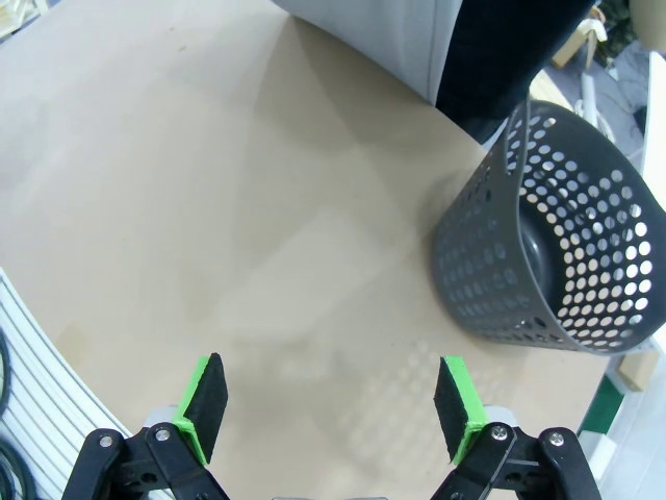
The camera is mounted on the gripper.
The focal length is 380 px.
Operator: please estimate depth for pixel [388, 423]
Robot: 40.2cm
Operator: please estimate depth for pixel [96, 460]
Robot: 6.8cm
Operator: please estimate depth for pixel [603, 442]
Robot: 113.4cm
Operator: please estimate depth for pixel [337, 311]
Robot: 42.3cm
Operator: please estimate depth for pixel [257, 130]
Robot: 46.3cm
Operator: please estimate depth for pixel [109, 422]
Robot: 34.3cm
